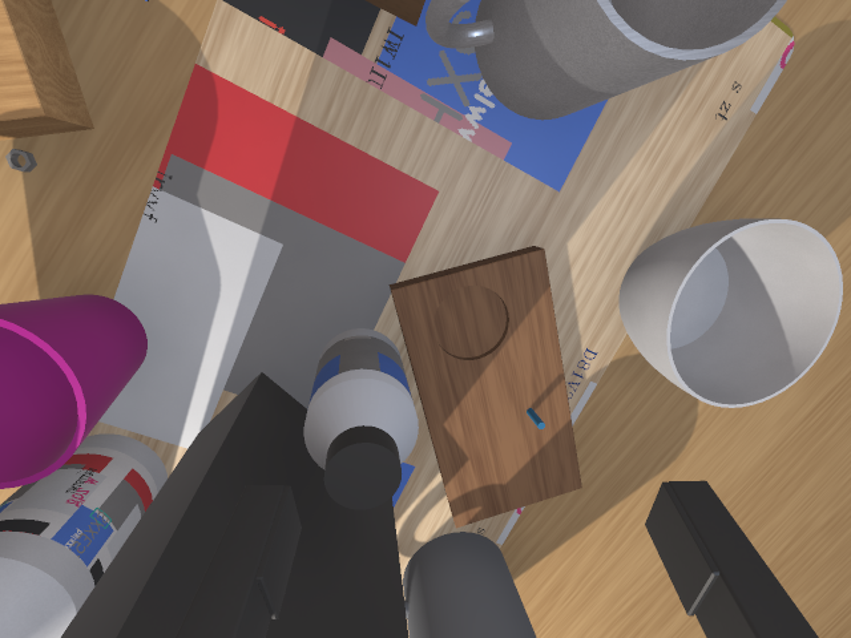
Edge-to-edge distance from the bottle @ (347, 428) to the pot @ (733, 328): 13.6cm
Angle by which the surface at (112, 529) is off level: 90 deg
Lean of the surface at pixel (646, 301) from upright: 6 deg
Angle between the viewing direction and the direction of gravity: 18 deg
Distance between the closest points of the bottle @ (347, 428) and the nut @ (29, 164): 17.3cm
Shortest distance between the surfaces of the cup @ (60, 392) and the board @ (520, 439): 14.0cm
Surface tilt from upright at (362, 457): 90 deg
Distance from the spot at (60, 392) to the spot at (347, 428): 17.5cm
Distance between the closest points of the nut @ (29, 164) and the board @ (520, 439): 19.0cm
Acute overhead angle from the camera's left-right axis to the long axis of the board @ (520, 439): 76 deg
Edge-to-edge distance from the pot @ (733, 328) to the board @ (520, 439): 4.3cm
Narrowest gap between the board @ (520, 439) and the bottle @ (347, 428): 0.5cm
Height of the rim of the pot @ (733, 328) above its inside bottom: 6.1cm
